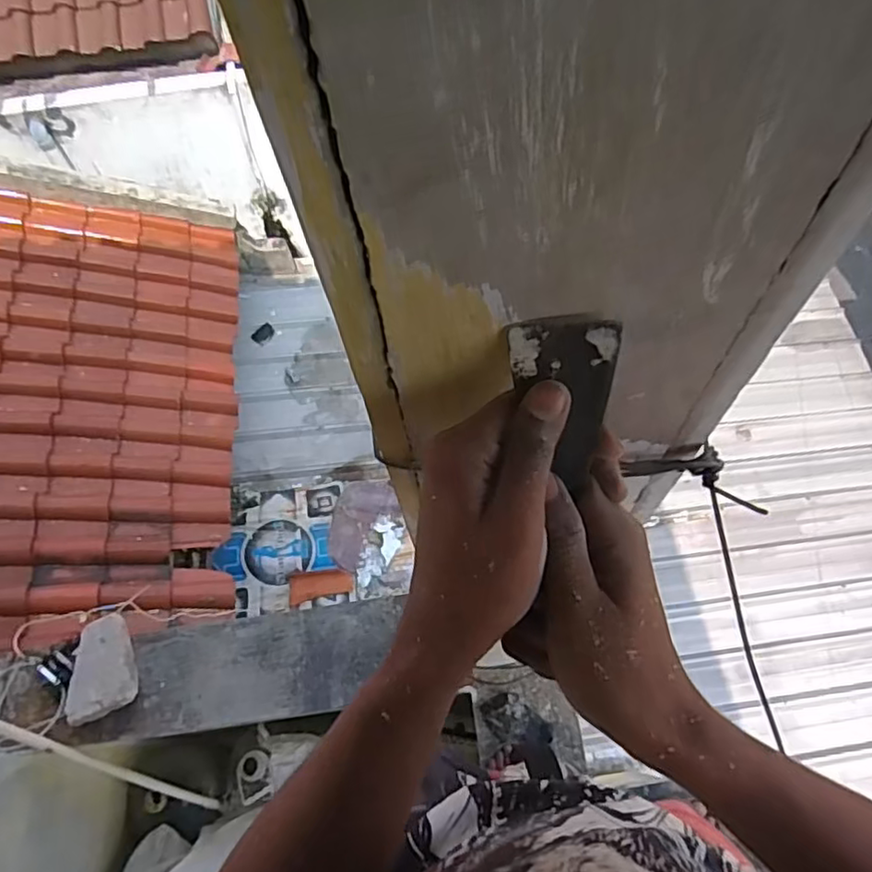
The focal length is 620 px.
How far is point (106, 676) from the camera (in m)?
1.357
